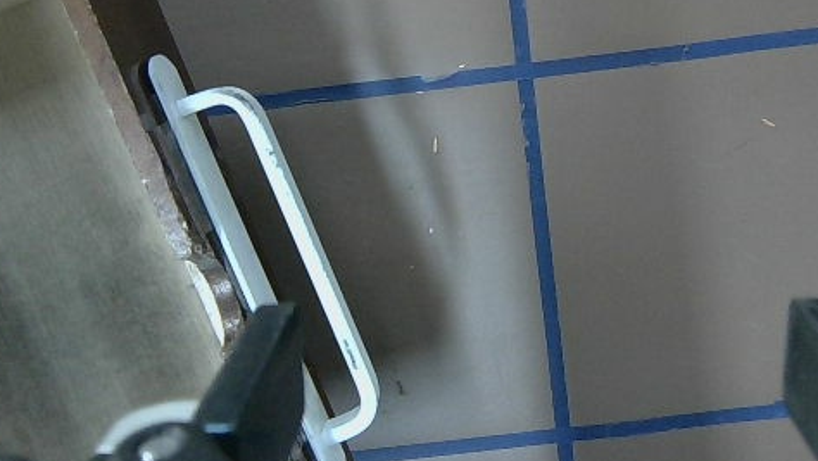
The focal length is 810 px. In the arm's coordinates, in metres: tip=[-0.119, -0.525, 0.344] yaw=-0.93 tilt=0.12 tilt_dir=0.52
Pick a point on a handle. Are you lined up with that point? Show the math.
Handle: at (302, 233)
Going straight down, the gripper lands at: (509, 138)
Offset right in the picture ~ -0.091 m
Offset up in the picture ~ -0.023 m
Picture right, in the arm's axes = (cos(yaw), sin(yaw)) = (cos(-0.93), sin(-0.93)) = (0.598, -0.802)
Picture up, in the arm's axes = (-sin(yaw), cos(yaw)) = (0.802, 0.598)
Move = offset right * picture right + offset up * picture up = -0.091 * (0.598, -0.802) + (-0.023) * (0.802, 0.598) = (-0.073, 0.059) m
Goal = tip + move = (-0.119, -0.525) + (-0.073, 0.059) = (-0.192, -0.466) m
Length of the move = sqrt((-0.073)**2 + 0.059**2) = 0.094 m
Lined up (within 0.02 m)? 0.094 >= 0.02, so no
